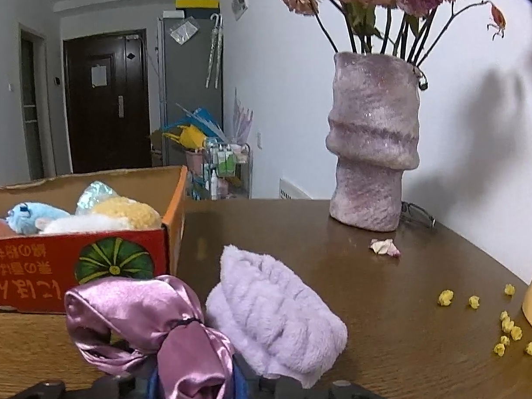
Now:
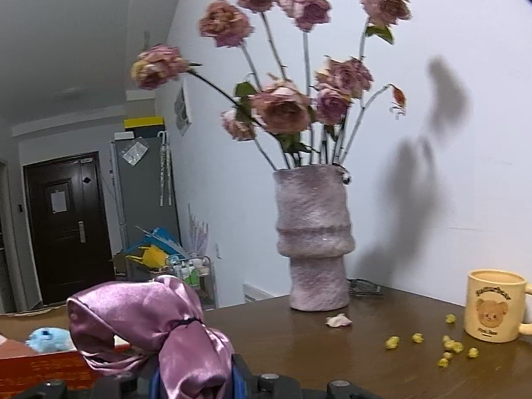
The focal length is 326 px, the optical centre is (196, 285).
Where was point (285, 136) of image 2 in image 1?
[356, 9]
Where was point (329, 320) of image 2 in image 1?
[374, 244]
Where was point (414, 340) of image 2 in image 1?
[469, 303]
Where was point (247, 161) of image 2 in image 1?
[304, 47]
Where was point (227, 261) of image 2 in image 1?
[268, 152]
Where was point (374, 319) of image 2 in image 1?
[425, 257]
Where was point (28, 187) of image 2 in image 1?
[67, 61]
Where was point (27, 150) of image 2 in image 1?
[69, 25]
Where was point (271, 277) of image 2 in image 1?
[313, 178]
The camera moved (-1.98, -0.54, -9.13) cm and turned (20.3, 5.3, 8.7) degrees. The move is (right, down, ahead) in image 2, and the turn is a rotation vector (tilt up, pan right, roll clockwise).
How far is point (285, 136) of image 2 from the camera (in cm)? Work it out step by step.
Match in image 1: (356, 9)
Lens distortion: too large to triangulate
Depth by eye ~ 44.7 cm
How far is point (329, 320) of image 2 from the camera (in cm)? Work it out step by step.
Match in image 1: (374, 244)
Lens distortion: too large to triangulate
Depth by eye ~ 44.4 cm
